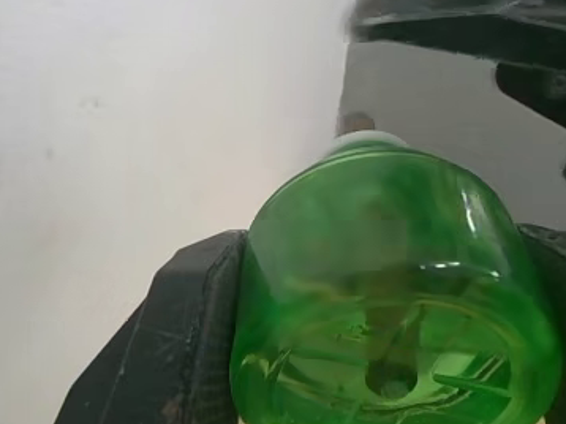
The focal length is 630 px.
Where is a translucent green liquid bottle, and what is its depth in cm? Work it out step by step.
Position in the image: (380, 317)
Endpoints: (240, 290), (555, 329)
Size in pixels = √((555 - 240)² + (329 - 290)²) = 317 px
True size ≈ 4.0 cm
Distance = focal length · true size / size in pixels = 630 · 4.0 / 317 = 7.9 cm
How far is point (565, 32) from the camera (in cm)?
8.2
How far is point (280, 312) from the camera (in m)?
0.076
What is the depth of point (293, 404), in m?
0.081
